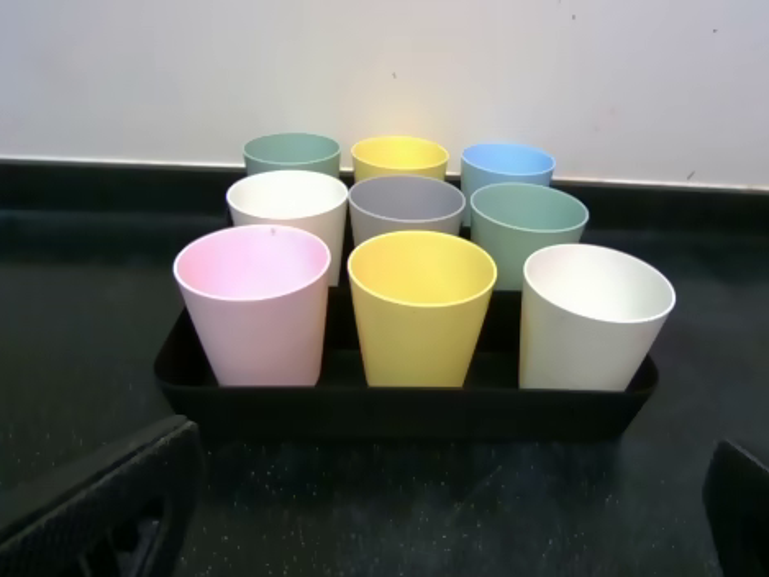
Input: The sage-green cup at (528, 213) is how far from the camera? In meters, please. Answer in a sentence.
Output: Seen from the camera, the sage-green cup at (528, 213) lies at a depth of 0.365m.
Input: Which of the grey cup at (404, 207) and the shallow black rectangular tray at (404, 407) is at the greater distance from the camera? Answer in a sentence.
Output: When the grey cup at (404, 207) and the shallow black rectangular tray at (404, 407) are compared by camera distance, the farther is the grey cup.
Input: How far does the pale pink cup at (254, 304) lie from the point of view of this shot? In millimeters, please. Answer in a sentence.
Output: Measured from the camera, the pale pink cup at (254, 304) is 236mm away.
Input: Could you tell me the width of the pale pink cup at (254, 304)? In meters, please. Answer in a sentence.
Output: The breadth of the pale pink cup at (254, 304) is about 0.066m.
